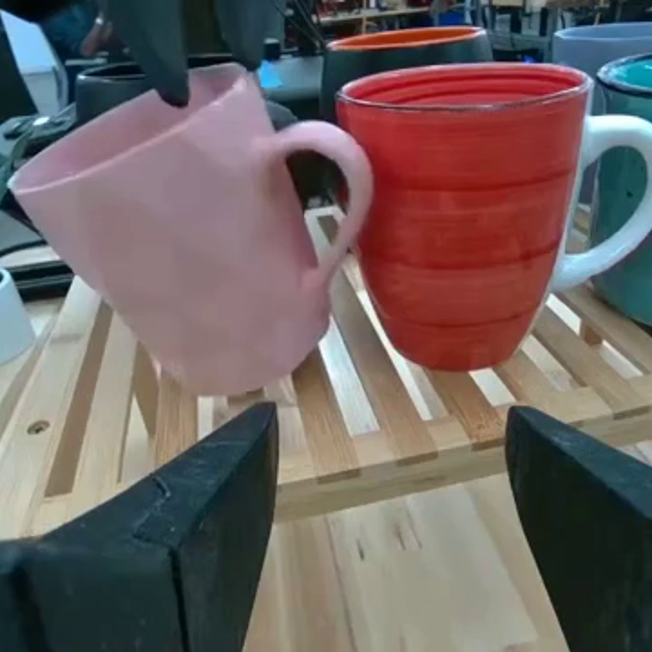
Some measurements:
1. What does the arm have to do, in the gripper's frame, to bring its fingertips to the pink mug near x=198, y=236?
55 mm left, then 21 mm up, then 80 mm forward
